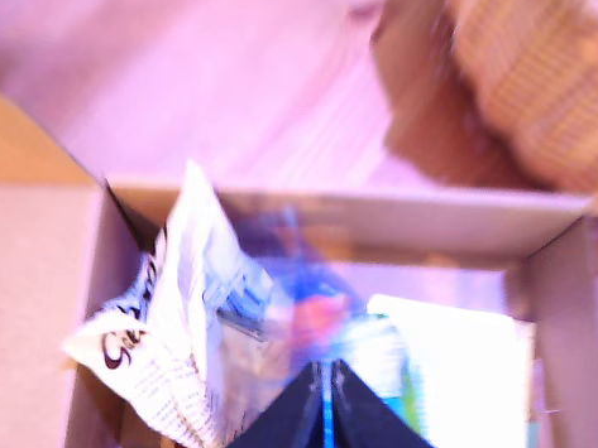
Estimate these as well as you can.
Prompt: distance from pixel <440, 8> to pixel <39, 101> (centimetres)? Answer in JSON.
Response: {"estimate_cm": 24.6}

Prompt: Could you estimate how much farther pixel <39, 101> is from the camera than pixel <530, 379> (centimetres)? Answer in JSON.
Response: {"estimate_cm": 4.9}

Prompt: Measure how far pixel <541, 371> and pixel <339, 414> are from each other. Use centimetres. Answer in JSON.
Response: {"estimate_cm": 21.2}

